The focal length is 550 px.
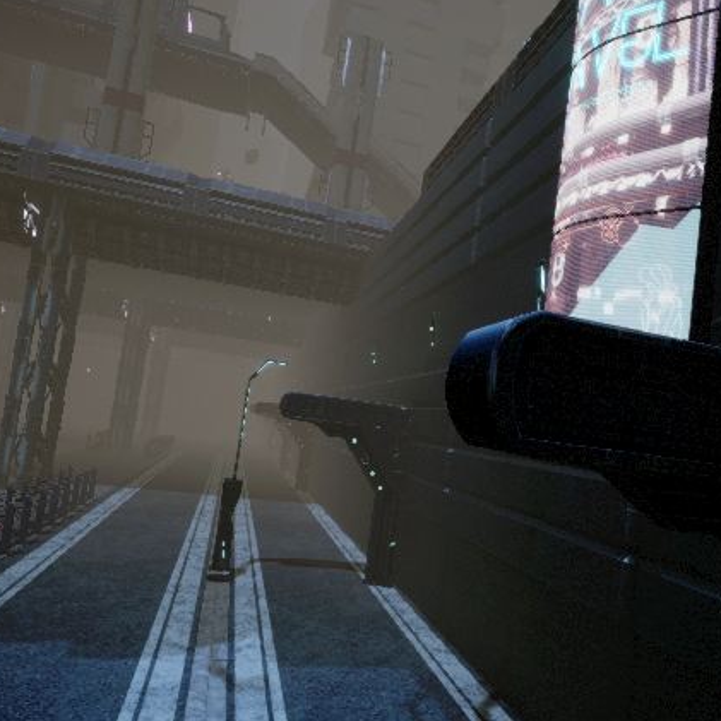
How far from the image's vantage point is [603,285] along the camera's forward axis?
8107 mm

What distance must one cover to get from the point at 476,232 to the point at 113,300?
117ft

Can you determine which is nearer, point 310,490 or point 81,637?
point 81,637

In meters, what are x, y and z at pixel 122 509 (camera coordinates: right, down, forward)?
(-8.94, 5.68, 20.87)

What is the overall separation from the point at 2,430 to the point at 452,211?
19.5 m

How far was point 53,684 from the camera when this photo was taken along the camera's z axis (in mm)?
7878

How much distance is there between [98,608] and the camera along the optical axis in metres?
10.9

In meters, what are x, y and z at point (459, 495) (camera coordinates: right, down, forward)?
(2.13, 2.90, 11.39)

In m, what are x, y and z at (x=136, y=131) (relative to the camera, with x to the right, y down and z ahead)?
(-13.29, -13.58, 34.39)

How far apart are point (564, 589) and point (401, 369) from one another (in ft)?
35.7

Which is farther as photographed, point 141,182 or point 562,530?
point 141,182

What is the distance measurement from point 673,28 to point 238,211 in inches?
762

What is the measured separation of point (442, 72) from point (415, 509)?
53364mm

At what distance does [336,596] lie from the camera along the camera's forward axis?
13.3 meters

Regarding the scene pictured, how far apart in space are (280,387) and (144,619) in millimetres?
57287

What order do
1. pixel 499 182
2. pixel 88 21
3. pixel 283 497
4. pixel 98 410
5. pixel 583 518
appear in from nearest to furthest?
pixel 583 518 < pixel 499 182 < pixel 283 497 < pixel 88 21 < pixel 98 410

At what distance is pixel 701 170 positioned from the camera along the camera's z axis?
6.62 meters

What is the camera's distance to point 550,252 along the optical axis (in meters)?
9.79

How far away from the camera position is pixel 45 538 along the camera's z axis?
1559cm

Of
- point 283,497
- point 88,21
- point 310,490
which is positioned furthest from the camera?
point 88,21

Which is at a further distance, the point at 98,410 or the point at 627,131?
the point at 98,410

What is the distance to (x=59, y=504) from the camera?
18685 millimetres

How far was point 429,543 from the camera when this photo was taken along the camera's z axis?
13071 mm
